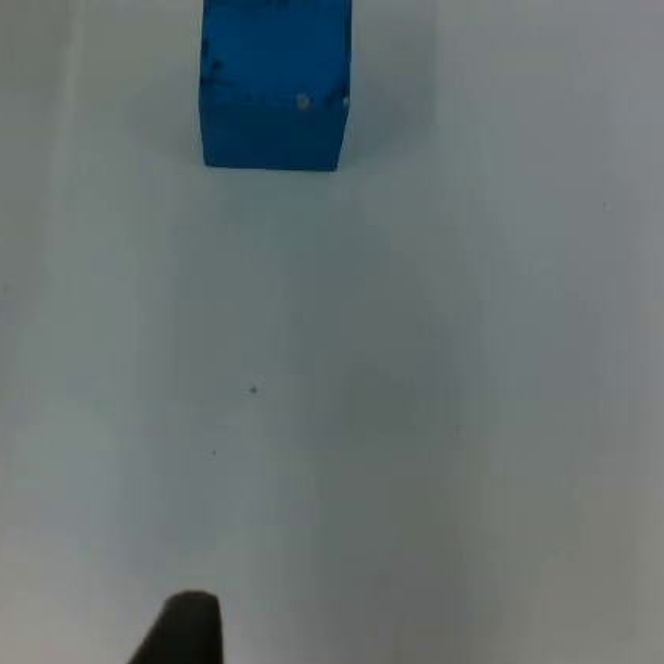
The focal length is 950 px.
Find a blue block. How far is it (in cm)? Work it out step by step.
Pixel: (277, 82)
Opposite edges: (199, 85), (349, 85)
Apparent span = 349 - 199 = 150 px
True span ~ 4.9 cm
Distance from the camera = focal length * true span / apparent span = 950 * 4.9 / 150 = 31.0 cm
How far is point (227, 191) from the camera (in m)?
0.362
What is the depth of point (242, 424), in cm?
34.4
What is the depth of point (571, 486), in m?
0.341
